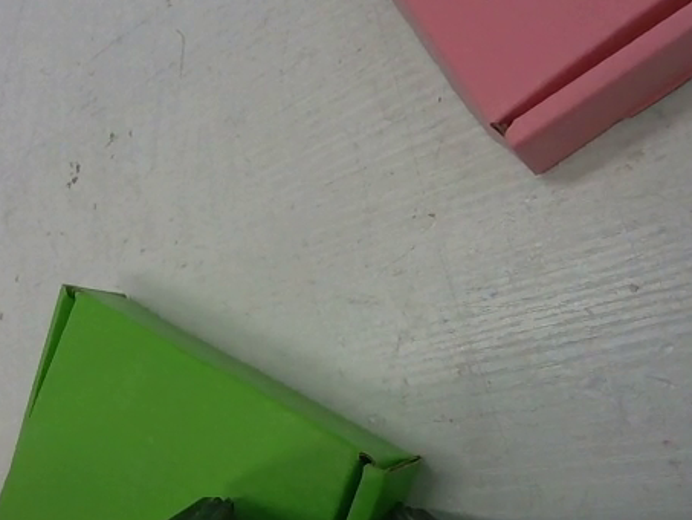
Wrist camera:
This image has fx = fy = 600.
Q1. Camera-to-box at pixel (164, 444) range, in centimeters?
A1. 16.0 cm

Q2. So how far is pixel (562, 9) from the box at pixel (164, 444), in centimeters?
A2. 14.1 cm

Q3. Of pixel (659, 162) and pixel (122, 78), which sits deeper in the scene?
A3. pixel (122, 78)

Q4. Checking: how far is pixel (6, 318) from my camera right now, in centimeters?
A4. 25.9 cm

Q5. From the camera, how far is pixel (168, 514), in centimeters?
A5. 15.4 cm

